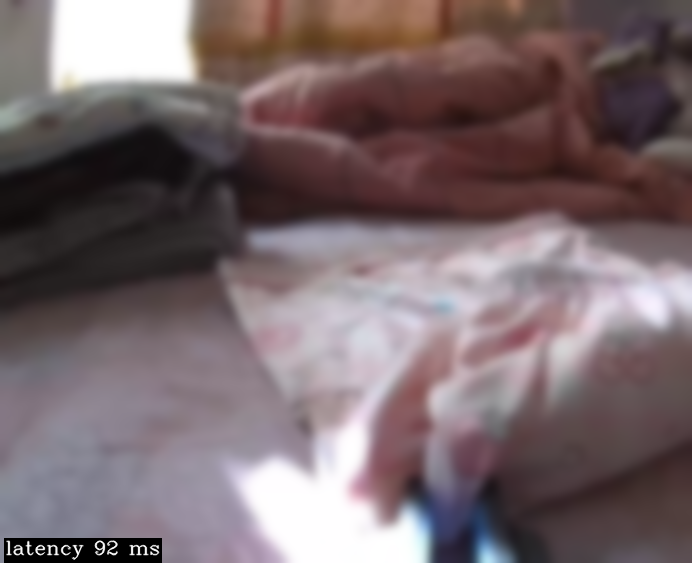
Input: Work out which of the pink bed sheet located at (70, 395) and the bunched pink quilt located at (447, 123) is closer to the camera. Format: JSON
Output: {"result": "pink bed sheet"}
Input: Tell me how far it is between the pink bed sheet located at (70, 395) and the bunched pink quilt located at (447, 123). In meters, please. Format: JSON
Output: {"result_m": 0.536}
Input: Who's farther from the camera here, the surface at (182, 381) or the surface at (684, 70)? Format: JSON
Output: {"result": "surface at (684, 70)"}
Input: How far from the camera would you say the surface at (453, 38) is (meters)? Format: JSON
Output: {"result_m": 1.353}
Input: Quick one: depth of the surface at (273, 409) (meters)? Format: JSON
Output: {"result_m": 0.175}
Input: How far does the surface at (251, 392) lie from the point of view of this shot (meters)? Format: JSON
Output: {"result_m": 0.188}
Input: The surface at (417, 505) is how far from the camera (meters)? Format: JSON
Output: {"result_m": 0.098}
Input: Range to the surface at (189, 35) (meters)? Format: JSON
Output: {"result_m": 1.229}
